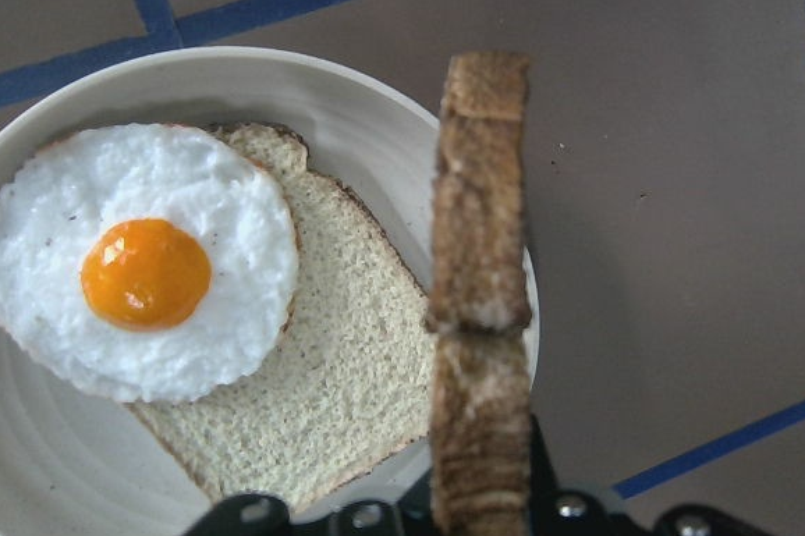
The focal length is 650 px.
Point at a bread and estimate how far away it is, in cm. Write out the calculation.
Location: (481, 306)
Endpoints: (429, 303), (528, 303)
Size in pixels = 528 - 429 = 99 px
True size ≈ 1.7 cm
Depth = focal length * true size / size in pixels = 650 * 1.7 / 99 = 11.2 cm
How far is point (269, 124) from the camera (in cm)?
21.1
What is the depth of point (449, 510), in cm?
11.0
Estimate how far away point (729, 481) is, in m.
0.304
